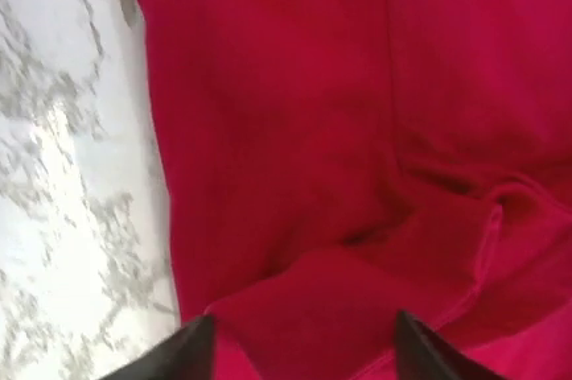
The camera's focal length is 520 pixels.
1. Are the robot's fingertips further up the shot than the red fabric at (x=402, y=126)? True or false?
False
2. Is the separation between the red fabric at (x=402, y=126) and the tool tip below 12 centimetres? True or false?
True
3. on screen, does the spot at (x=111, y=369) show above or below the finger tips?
Below
